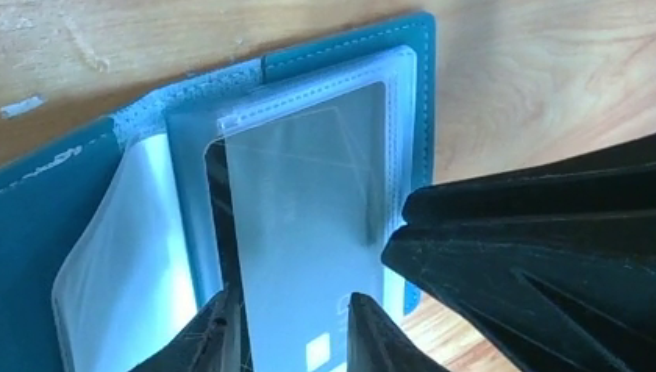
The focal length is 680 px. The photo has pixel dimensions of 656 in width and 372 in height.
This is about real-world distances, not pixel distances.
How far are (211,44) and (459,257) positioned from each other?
0.080 metres

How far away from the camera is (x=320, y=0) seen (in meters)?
0.169

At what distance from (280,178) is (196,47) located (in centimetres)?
3.6

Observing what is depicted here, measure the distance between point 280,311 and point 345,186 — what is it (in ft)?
0.122

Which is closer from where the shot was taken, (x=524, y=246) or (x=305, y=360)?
(x=524, y=246)

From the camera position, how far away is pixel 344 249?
0.608ft

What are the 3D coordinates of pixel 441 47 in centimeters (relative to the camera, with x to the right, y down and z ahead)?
(3.3, -4.1, 20.5)

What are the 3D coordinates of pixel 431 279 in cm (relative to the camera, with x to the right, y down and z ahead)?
(2.8, 2.5, 18.2)

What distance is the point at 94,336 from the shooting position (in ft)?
0.505

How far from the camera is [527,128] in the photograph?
25.4cm

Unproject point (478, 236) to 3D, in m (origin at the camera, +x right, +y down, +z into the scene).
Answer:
(0.037, 0.013, 0.167)

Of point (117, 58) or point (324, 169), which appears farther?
point (324, 169)

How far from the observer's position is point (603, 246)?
148 mm

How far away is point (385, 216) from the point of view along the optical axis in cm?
19.3

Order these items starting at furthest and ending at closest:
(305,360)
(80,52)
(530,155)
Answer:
(530,155)
(305,360)
(80,52)

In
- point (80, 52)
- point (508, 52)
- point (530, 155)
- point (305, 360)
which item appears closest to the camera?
point (80, 52)

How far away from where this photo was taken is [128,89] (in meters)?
0.143

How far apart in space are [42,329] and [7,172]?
3.8cm

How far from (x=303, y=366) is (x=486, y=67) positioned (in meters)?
0.112

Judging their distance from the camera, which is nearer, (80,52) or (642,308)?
(80,52)

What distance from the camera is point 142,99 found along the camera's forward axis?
0.146m

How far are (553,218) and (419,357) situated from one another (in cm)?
7.1

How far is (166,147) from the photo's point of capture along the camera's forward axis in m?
0.153
